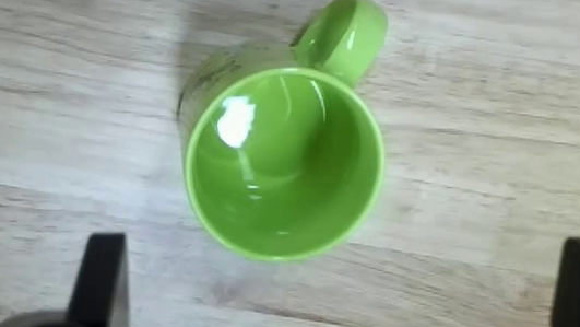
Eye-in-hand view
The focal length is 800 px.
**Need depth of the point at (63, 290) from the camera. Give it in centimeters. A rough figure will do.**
44cm

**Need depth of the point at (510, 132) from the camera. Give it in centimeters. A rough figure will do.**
46cm

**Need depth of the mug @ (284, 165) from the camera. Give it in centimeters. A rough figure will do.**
43cm

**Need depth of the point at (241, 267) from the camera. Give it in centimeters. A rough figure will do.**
45cm

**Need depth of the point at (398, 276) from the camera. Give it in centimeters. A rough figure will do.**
47cm

